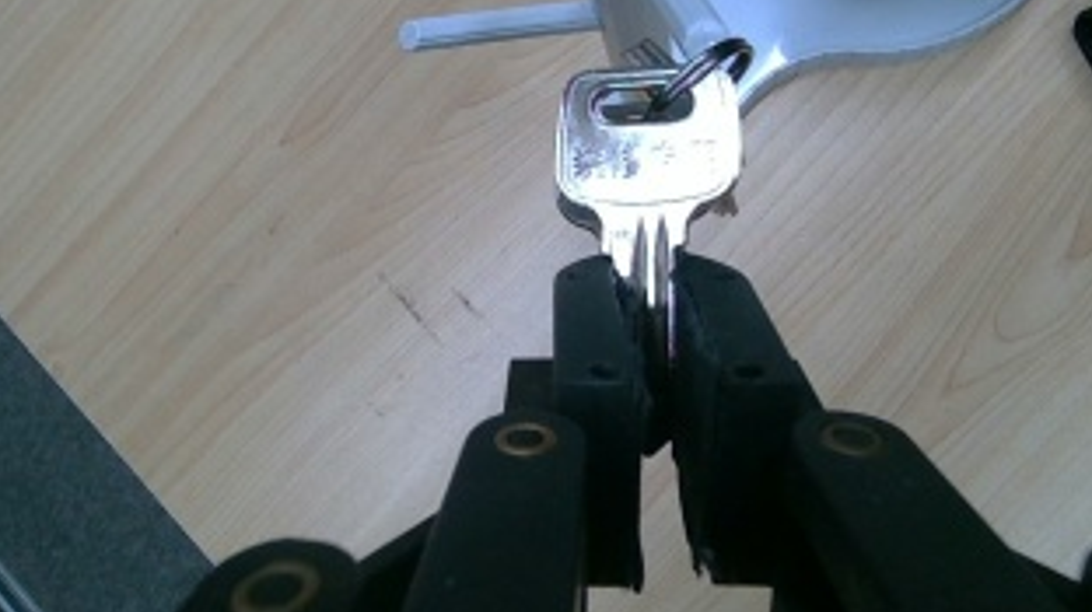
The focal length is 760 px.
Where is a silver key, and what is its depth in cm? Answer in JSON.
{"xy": [645, 169], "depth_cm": 10.3}
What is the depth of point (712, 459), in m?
0.08
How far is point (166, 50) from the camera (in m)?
0.37
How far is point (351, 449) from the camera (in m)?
0.34
